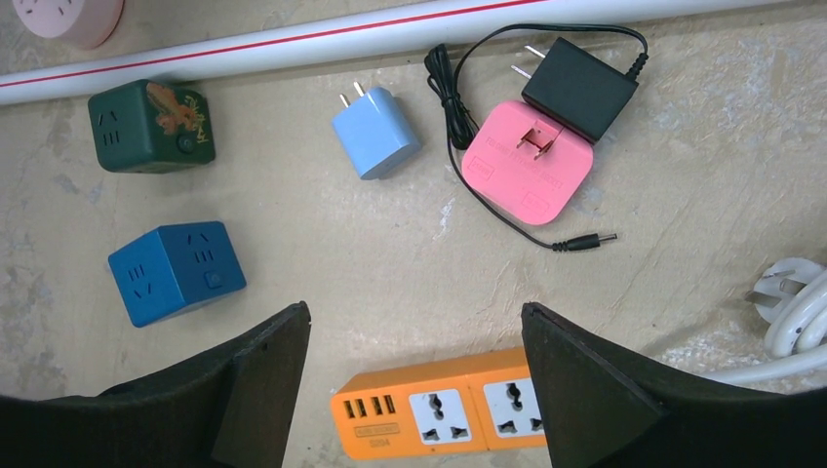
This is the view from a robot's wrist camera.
is the orange power strip sitting to the left of the fingers? True or false?
false
Imagine sliding the orange power strip located at x=454, y=405 to where the blue cube plug located at x=177, y=268 is: how far left/right, up/down and forward/back does it go, by the camera's axes? Give it in millimeters. Count right and down and forward as positive.
(-188, -80, 33)
